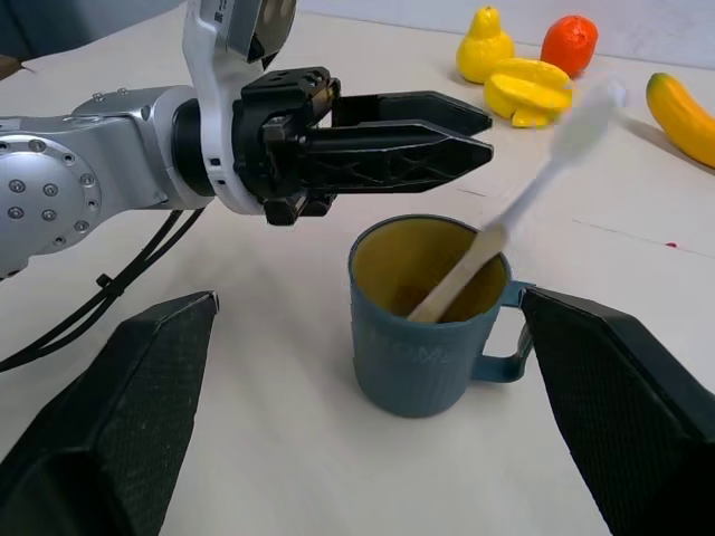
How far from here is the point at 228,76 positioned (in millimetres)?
186

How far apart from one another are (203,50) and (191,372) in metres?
0.141

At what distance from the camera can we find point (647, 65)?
570 mm

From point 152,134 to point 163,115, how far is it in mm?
12

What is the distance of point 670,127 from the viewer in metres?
0.444

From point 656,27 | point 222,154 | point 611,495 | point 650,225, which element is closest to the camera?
point 611,495

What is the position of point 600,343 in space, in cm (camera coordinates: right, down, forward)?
(4.1, 1.2, 7.2)

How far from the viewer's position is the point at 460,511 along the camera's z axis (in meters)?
0.211

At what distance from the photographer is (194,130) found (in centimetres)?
20.4

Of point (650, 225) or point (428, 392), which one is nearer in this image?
point (428, 392)

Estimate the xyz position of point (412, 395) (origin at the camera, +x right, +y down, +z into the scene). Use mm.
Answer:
(31, 65, 225)

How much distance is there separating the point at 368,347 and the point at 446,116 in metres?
0.120

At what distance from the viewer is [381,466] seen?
0.231 meters

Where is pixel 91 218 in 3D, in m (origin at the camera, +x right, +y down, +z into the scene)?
(-0.118, -0.023, 0.199)

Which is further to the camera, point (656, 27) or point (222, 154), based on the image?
point (656, 27)

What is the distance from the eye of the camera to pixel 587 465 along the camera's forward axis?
7.6cm

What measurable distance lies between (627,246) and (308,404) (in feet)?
0.905

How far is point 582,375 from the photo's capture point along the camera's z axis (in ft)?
0.250

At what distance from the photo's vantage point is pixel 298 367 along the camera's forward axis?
0.908 feet

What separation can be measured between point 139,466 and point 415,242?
0.187m

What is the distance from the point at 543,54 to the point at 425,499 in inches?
21.73

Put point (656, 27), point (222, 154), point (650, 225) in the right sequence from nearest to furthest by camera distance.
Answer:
point (222, 154)
point (650, 225)
point (656, 27)

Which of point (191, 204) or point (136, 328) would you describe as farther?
point (191, 204)
